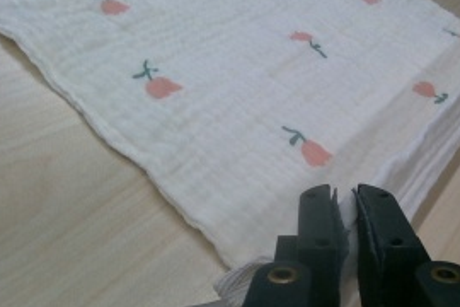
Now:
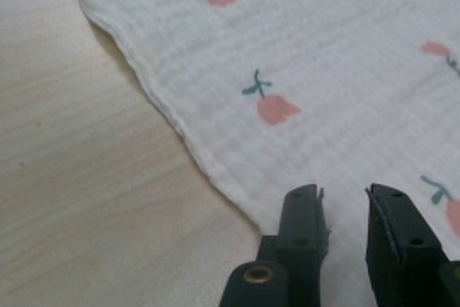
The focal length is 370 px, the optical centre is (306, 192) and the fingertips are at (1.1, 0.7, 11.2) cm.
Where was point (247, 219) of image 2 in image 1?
[137, 166]
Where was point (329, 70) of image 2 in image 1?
[209, 58]
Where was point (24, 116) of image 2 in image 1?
out of view
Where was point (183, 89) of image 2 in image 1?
[81, 78]
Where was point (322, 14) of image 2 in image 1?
[204, 16]
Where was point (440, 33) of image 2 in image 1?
[307, 25]
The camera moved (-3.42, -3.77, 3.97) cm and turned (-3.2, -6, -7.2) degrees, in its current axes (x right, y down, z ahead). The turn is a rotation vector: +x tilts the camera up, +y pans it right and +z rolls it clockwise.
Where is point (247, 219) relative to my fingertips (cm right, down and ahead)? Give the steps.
Match in image 1: (137, 166)
Lens distortion: small
With the camera's turn undone = (137, 166) rotated by (3.2, 6, 7.2) degrees = (186, 129)
Shift in y = 129 - 219 = -90 px
Pixels from centre = 129 - 192 = -63 px
Depth = (focal length * move down - pixels from centre * move ahead) / shift = (370 * (-3.77) - (-63) * 3.97) / (-90) = (-1394.9 - (-250.11)) / (-90) = -1144.79 / (-90) = 12.7 cm
Right of the camera = (x - centre x) * depth / focal length = (247 - 306) * 12.7 / 370 = -2.0 cm
Down from the camera = (y - centre y) * depth / focal length = (219 - 192) * 12.7 / 370 = 0.9 cm
Offset = (right, down, depth) - fingertips = (-2.0, 0.9, 12.7) - (1.1, 0.7, 11.2) = (-3.1, 0.2, 1.5) cm
If I closed now, would that point be between the fingertips? maybe
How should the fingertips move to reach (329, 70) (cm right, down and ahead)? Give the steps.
Match in image 1: (209, 58)
Lens distortion: small
With the camera's turn undone = (209, 58) rotated by (3.2, 6, 7.2) degrees = (266, 28)
Shift in x = 266 - 329 = -63 px
Pixels from centre = 266 - 306 = -40 px
Depth = (focal length * move right - pixels from centre * move ahead) / shift = (370 * (-3.42) - (-40) * 3.97) / (-63) = (-1265.4 - (-158.8)) / (-63) = -1106.6 / (-63) = 17.6 cm
Right of the camera = (x - centre x) * depth / focal length = (329 - 306) * 17.6 / 370 = 1.1 cm
Down from the camera = (y - centre y) * depth / focal length = (70 - 192) * 17.6 / 370 = -5.8 cm
Offset = (right, down, depth) - fingertips = (1.1, -5.8, 17.6) - (1.1, 0.7, 11.2) = (0.0, -6.5, 6.4) cm
If I closed now, would that point be between the fingertips? no
